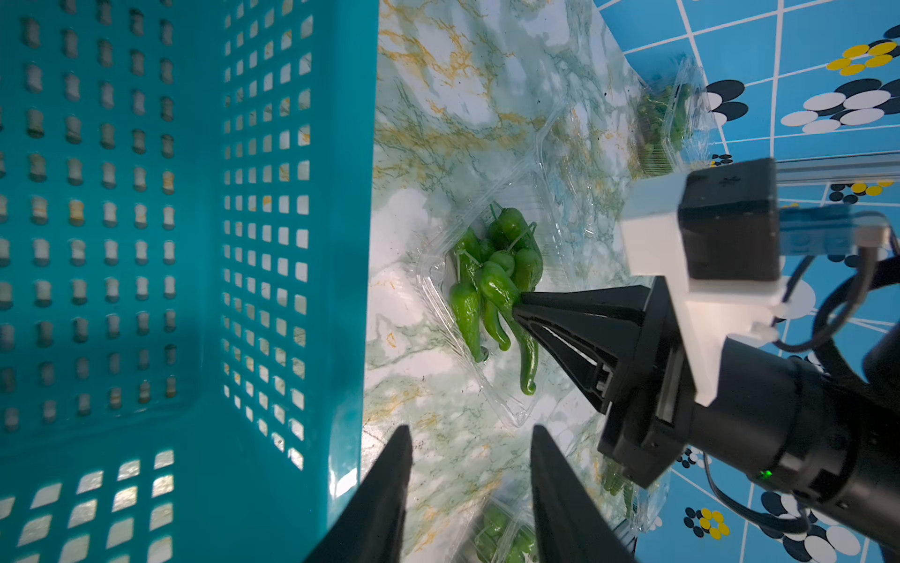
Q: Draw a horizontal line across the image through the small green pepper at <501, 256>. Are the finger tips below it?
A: Yes.
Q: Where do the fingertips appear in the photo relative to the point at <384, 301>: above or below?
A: Below.
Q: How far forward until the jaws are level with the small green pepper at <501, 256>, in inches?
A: Around 6.6 in.
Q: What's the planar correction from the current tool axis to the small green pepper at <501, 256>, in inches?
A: Right 1.2 in / down 0.8 in.
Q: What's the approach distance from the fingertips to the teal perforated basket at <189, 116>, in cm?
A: Around 10.2 cm.
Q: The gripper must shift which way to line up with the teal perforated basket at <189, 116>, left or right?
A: Left.
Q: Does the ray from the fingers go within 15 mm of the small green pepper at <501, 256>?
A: No.
